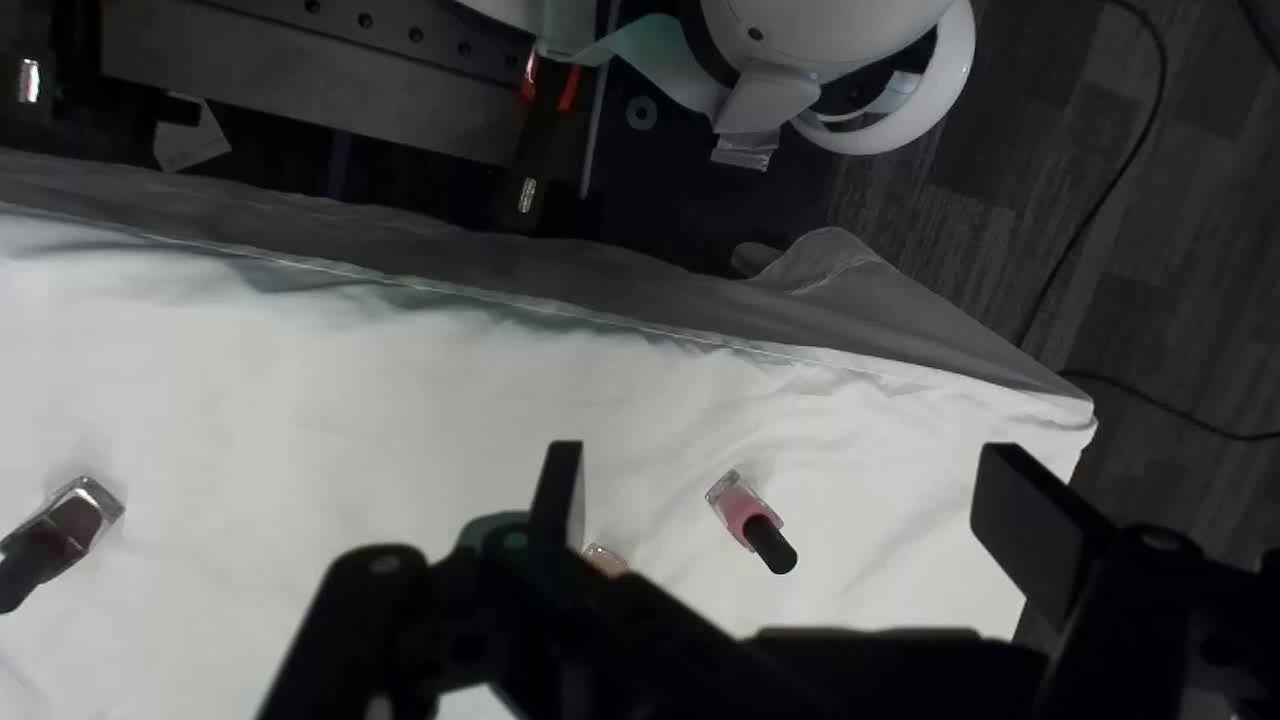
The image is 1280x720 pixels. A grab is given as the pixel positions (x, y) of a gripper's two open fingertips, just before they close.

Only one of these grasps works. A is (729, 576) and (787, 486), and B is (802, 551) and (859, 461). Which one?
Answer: A

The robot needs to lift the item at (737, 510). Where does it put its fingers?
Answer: [[736, 567], [785, 497]]

